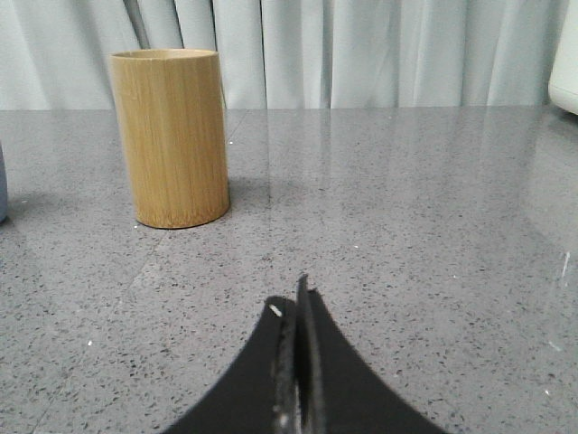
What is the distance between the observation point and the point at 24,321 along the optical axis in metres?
0.259

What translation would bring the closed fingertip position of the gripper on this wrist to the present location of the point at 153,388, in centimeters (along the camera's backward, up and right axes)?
(-9.5, -5.4, -6.6)

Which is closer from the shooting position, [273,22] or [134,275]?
[134,275]

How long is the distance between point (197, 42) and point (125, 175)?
34.2 cm

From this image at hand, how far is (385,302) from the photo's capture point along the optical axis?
0.873ft

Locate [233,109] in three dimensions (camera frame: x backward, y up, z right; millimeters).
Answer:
(-765, 166, -91)

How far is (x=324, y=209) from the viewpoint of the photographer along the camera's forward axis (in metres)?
0.389

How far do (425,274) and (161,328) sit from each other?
0.553 ft

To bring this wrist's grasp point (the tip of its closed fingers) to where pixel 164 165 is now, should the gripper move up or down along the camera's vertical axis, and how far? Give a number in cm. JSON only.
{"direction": "up", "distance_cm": 6.3}

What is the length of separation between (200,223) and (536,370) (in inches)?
9.80

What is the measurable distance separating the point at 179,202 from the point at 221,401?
0.957ft

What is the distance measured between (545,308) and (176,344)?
0.208 metres

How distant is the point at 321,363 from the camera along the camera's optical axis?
8.0 centimetres

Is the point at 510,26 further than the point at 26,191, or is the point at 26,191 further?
the point at 510,26

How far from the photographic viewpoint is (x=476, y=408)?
0.196 meters

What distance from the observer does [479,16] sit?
0.685 m

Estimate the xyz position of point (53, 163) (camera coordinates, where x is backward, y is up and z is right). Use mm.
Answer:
(-523, 50, -271)

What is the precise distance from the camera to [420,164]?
490 millimetres

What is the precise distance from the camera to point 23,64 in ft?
2.485

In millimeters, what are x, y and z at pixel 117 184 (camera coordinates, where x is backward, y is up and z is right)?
(-453, 22, -171)

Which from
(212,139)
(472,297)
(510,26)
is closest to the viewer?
(472,297)

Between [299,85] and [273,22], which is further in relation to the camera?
[299,85]

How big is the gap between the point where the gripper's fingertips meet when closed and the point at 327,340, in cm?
2.9

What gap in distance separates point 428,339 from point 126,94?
256 millimetres

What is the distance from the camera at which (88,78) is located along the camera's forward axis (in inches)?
29.96

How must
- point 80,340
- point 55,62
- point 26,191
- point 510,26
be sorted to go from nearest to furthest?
point 80,340, point 26,191, point 510,26, point 55,62

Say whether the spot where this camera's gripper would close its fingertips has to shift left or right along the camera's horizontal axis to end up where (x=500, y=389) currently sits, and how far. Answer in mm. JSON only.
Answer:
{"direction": "right", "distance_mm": 95}
